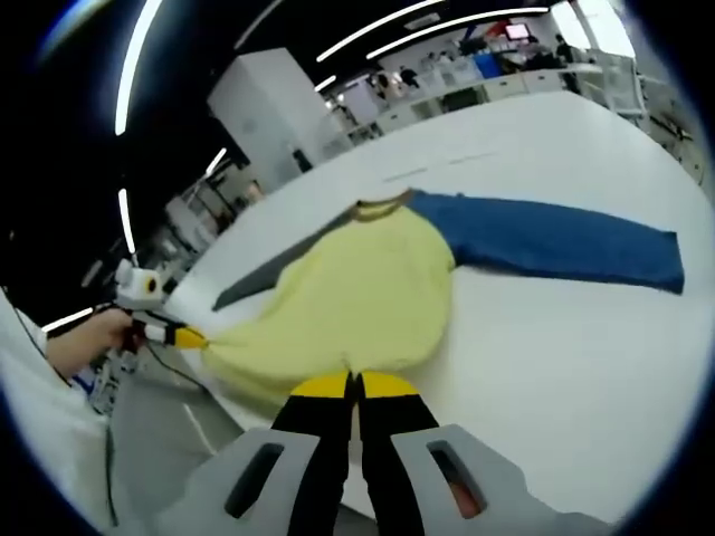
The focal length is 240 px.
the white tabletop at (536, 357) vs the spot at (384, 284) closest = white tabletop at (536, 357)
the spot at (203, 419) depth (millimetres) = 276
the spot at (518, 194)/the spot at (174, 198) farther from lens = spot at (174, 198)
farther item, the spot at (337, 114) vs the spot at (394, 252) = spot at (337, 114)
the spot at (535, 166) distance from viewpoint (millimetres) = 279
